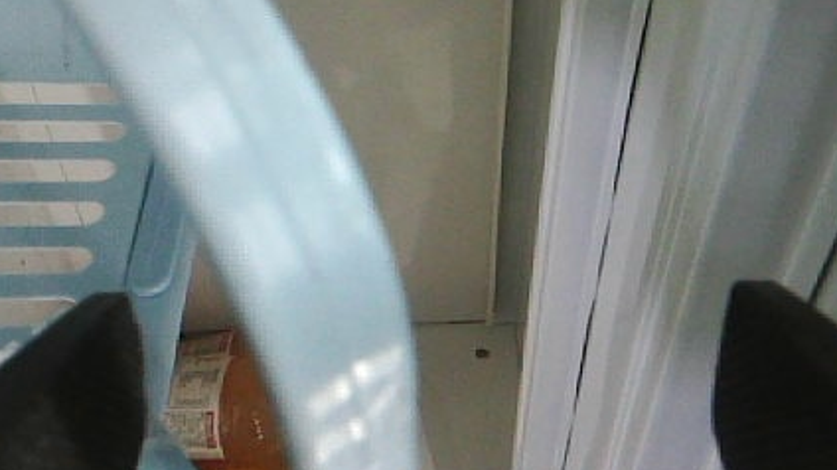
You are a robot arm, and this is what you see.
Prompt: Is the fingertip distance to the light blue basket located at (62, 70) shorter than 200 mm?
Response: No

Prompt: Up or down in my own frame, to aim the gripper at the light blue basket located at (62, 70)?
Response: Down

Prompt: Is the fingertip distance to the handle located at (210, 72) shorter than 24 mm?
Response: No

